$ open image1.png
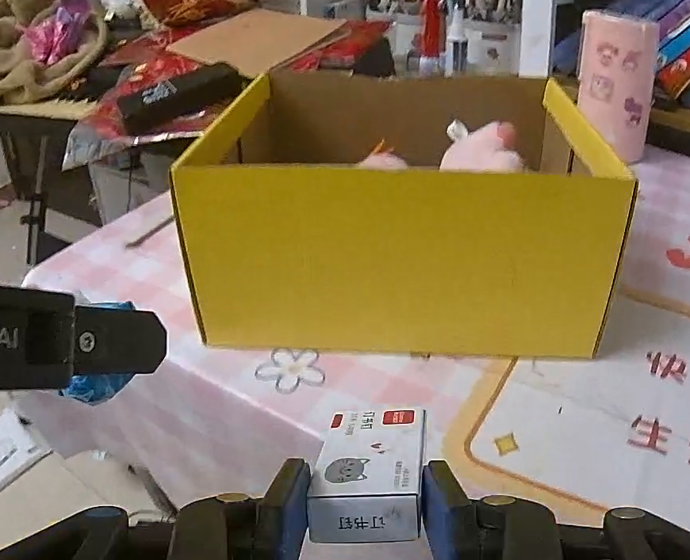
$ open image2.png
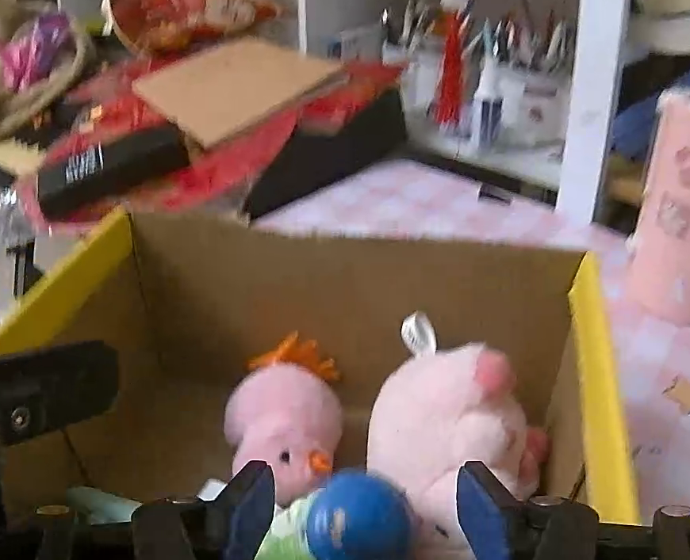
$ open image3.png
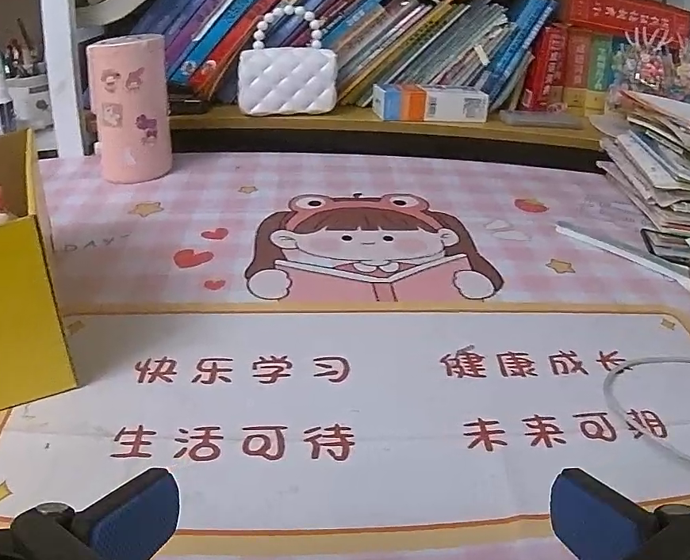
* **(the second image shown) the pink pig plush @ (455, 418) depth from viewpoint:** 23.3cm
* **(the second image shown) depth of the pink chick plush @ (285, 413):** 26.9cm
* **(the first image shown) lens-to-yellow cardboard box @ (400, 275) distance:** 31.6cm
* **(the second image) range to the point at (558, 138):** 67.3cm
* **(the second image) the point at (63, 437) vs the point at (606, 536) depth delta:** 17.6cm
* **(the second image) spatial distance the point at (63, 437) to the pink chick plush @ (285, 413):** 11.0cm
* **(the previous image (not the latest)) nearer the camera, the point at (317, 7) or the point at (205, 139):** the point at (205, 139)
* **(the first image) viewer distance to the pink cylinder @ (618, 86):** 56.0cm
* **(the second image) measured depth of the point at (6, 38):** 91.8cm
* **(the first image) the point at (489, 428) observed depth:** 29.4cm
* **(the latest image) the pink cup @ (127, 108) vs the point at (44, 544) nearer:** the point at (44, 544)
